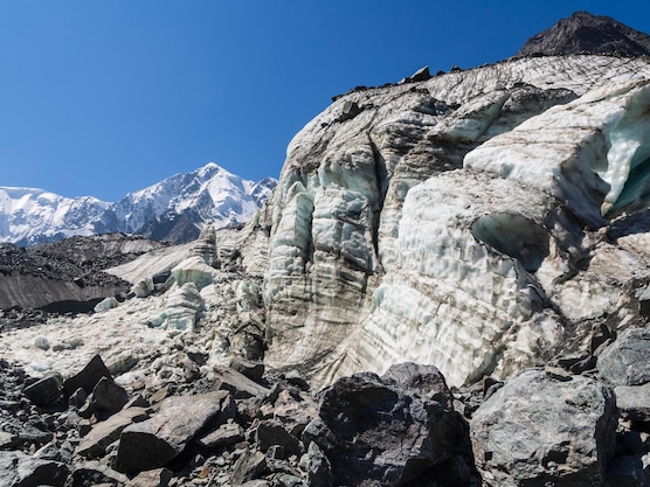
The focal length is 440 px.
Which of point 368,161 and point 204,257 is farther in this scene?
point 204,257

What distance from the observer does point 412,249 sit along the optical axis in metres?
11.8

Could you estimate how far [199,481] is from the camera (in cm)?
605

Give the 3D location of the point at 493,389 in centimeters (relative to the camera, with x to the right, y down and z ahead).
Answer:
(253, 219, 669)

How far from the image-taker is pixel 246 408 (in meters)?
7.79

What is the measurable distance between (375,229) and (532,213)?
7112mm

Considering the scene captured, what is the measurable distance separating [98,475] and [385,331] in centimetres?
742

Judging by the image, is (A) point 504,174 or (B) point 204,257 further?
(B) point 204,257

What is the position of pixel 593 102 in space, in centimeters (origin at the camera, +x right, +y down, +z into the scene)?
(723, -381, 1212)

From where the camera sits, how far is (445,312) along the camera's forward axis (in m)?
10.0

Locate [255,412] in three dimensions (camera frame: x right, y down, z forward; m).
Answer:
(-1.20, 2.93, 7.61)

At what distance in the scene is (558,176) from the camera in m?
10.5

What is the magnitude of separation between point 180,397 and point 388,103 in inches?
697

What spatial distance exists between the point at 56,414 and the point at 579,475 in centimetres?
1033

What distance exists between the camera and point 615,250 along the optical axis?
944 cm

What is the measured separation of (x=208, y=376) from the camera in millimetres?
12385

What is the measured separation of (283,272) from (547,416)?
13366 millimetres

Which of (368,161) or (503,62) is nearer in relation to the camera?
(368,161)

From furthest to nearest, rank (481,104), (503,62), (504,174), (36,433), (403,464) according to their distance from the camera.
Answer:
1. (503,62)
2. (481,104)
3. (504,174)
4. (36,433)
5. (403,464)

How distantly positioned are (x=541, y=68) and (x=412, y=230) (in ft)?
50.2

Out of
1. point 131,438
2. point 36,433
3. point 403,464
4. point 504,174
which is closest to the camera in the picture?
point 403,464

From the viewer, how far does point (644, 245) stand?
31.3 feet

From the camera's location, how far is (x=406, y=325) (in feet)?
36.4
